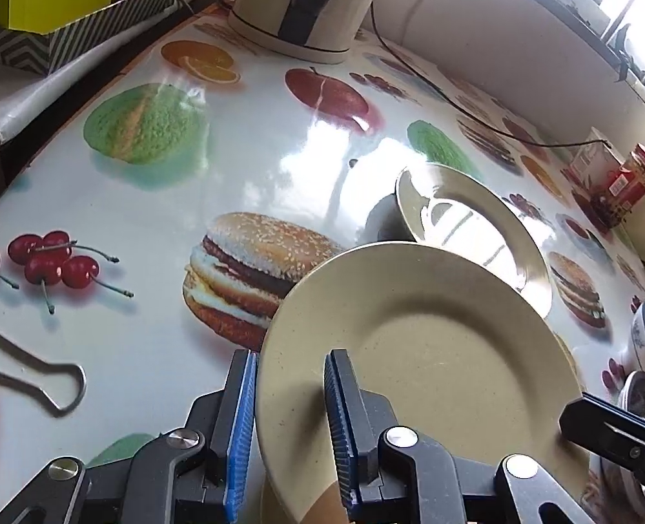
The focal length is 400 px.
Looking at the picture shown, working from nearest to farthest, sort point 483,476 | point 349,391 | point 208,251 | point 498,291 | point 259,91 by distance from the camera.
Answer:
1. point 483,476
2. point 349,391
3. point 498,291
4. point 208,251
5. point 259,91

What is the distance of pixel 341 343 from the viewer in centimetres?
13.9

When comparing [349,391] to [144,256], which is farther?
[144,256]

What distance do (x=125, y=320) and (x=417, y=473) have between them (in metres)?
0.137

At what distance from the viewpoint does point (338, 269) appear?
5.81 inches

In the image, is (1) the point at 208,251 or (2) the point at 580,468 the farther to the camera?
(1) the point at 208,251

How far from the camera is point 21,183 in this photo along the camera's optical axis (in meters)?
0.166

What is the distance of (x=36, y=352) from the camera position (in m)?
0.128

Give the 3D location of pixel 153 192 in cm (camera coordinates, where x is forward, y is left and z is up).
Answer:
(20.0, 9.2, 3.8)

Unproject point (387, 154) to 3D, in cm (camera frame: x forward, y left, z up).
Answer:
(31.9, -5.5, 8.9)

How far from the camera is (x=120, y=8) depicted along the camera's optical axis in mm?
268

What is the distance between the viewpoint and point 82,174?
0.186 meters

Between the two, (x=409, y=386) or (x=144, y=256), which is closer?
(x=409, y=386)

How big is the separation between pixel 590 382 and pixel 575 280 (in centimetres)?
12.0

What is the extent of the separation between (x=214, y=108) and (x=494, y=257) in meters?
0.236

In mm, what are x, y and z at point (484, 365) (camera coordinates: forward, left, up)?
(158, -71, -44)

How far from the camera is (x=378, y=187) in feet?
0.935

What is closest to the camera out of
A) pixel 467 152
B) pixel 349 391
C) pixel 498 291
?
pixel 349 391

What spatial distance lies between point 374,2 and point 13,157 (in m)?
0.548

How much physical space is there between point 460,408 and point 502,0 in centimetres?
64.3

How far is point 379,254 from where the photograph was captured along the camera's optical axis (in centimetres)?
15.8

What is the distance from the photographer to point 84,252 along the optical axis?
163 millimetres

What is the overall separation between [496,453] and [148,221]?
7.70 inches
